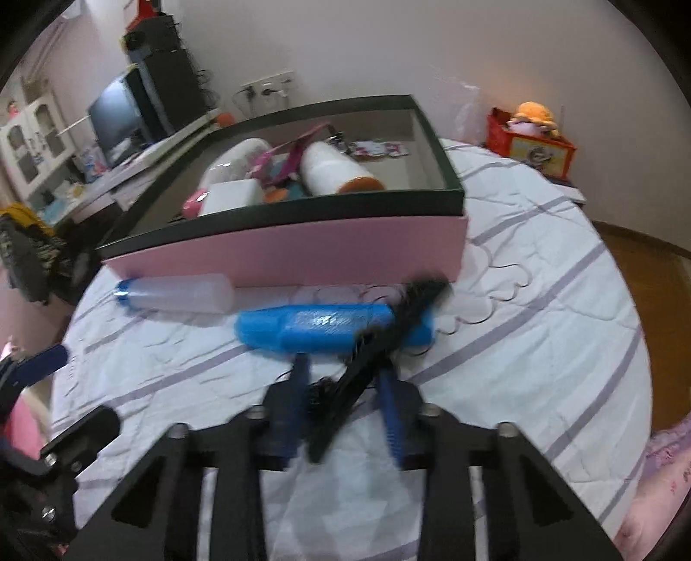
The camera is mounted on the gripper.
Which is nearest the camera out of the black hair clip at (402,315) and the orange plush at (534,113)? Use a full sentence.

When the black hair clip at (402,315) and the orange plush at (534,113) are compared by distance to the camera, the closer is the black hair clip.

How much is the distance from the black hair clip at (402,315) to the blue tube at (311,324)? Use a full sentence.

The segment joining the black hair clip at (402,315) and the blue tube at (311,324) has a length of 4.8 cm.

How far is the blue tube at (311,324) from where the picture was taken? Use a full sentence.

The camera sees the blue tube at (311,324) at a depth of 12.9 cm.

